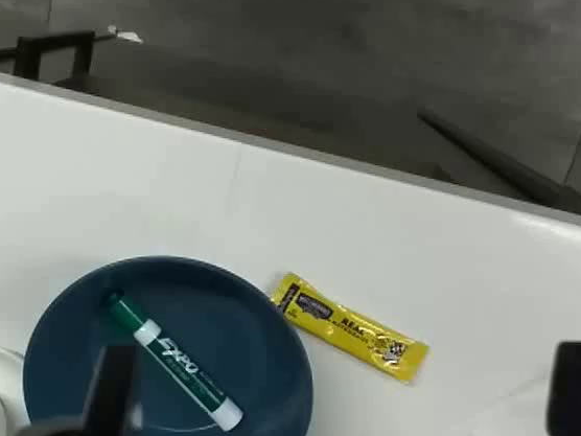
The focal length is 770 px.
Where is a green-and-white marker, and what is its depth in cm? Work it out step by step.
Location: (179, 364)
Opposite edges: (113, 298), (238, 425)
Size in pixels = sqrt((238 - 113)**2 + (425 - 298)**2) = 178 px
Physical size ~ 12.2 cm
Distance from the camera = focal length * physical size / size in pixels = 770 * 12.2 / 178 = 52.8 cm
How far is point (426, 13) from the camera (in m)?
1.296
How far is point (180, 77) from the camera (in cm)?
136.7
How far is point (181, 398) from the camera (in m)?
0.529
